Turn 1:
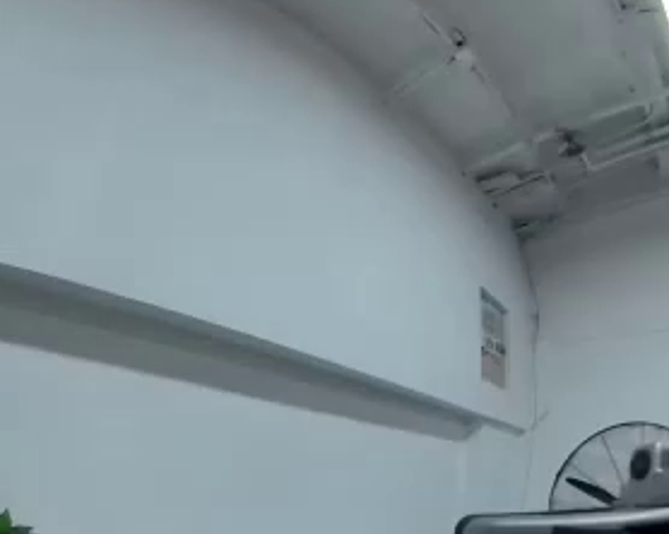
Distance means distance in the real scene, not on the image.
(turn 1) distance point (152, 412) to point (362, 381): 90.0 cm
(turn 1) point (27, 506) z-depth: 57.0 cm
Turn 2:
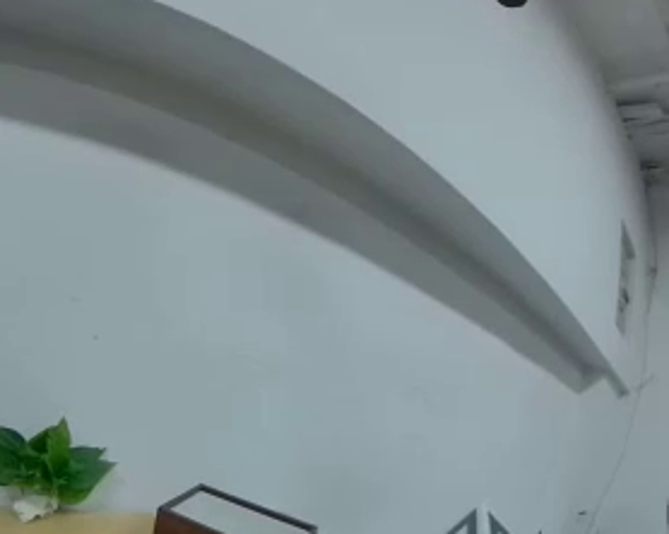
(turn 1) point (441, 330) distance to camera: 187.5 cm
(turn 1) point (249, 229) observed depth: 119.9 cm
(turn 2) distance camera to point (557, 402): 161.0 cm
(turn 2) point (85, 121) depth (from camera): 51.8 cm
